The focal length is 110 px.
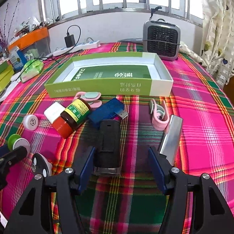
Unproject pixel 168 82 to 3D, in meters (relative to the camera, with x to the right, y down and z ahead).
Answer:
(0.082, -0.056, 0.158)

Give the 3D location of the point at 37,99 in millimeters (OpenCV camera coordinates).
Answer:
(-192, -45, 213)

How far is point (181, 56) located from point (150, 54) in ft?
0.758

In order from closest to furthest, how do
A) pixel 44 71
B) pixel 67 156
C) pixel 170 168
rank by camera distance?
pixel 170 168 < pixel 67 156 < pixel 44 71

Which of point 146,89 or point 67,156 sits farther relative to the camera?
point 146,89

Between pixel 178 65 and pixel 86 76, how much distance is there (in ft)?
0.884

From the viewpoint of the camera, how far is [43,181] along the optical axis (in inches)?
2.23

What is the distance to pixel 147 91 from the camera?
0.584ft

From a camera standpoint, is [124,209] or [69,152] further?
[69,152]

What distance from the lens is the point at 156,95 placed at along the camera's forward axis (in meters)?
0.181

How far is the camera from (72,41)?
1.406 feet

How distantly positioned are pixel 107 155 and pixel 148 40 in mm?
327

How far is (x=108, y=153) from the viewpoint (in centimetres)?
10.3

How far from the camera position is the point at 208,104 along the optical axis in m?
0.166

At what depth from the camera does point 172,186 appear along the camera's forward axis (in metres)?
0.058

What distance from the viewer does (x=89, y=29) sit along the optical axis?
0.514 m

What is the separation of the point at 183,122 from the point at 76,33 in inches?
29.84

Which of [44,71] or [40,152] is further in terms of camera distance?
[44,71]

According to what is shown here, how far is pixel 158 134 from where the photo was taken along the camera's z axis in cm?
13.7

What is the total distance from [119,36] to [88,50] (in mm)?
276

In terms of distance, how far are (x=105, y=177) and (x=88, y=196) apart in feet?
0.096

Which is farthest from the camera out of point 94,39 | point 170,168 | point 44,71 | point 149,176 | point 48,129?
point 94,39

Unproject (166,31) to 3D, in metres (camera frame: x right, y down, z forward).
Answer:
(0.139, -0.249, 0.223)
